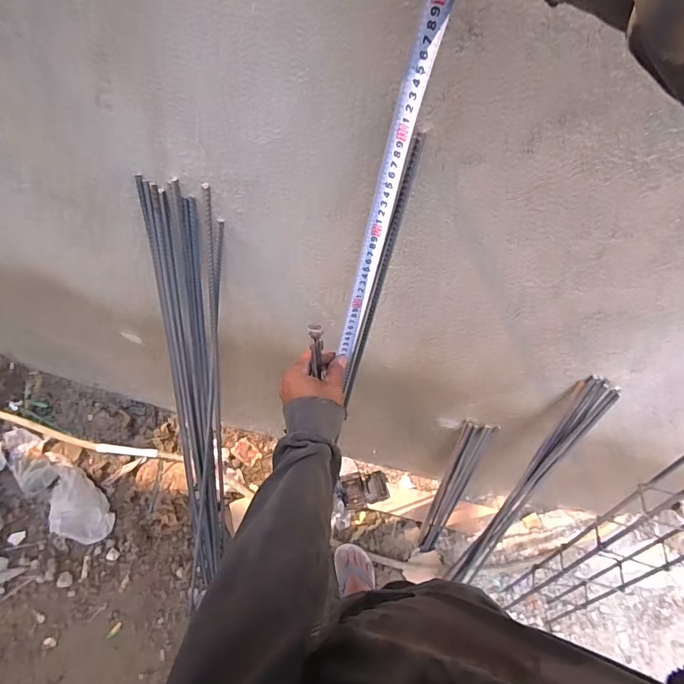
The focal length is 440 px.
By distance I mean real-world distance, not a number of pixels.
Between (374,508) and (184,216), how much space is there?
3.654 feet

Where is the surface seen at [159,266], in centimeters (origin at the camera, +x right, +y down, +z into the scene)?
(-28.1, -11.7, 70.5)

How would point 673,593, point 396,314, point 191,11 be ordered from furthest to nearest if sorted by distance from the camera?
point 673,593 → point 396,314 → point 191,11

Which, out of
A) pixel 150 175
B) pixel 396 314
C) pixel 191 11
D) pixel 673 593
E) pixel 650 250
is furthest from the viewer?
pixel 673 593

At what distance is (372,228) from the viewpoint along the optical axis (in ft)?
1.53

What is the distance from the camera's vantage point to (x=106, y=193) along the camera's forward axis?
68.2 cm

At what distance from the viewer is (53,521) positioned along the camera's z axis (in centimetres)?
136.5

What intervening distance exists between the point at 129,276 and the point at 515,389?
775 millimetres

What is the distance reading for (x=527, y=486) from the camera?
95.2cm

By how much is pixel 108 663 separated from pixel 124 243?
1168 mm

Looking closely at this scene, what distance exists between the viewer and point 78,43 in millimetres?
495

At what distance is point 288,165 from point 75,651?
4.700 ft

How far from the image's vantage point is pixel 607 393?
2.393 feet

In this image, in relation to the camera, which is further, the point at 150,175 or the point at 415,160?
the point at 150,175

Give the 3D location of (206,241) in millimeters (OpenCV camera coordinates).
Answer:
(-197, -148, 664)

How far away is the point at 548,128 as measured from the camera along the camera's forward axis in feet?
1.38

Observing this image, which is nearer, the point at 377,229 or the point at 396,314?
the point at 377,229

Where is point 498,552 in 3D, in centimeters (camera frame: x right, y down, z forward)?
(49.4, 66.3, 135.8)

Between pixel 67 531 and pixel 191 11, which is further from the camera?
pixel 67 531

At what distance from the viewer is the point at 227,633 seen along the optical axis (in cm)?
33.6

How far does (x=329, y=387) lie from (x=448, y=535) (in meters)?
1.08

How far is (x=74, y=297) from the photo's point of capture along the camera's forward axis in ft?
3.44

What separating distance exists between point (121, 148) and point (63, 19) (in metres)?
0.14
